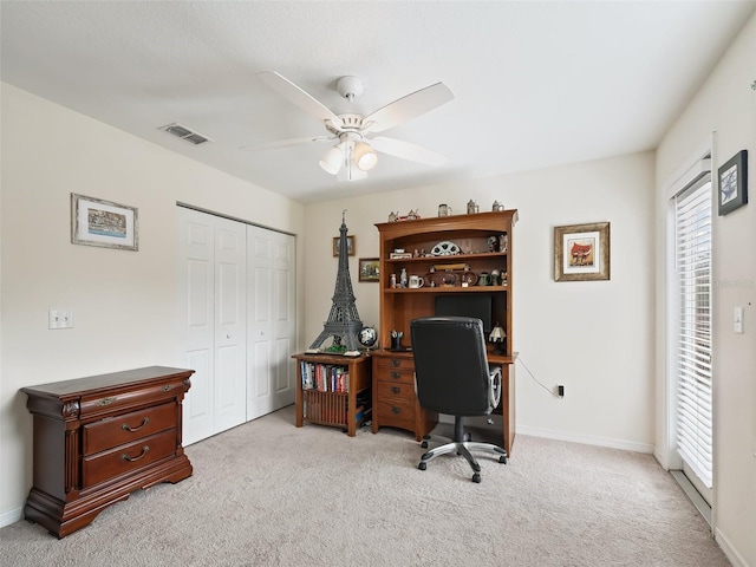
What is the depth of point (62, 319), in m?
2.380
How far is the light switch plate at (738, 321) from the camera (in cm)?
172.9
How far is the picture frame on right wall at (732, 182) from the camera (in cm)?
174.5
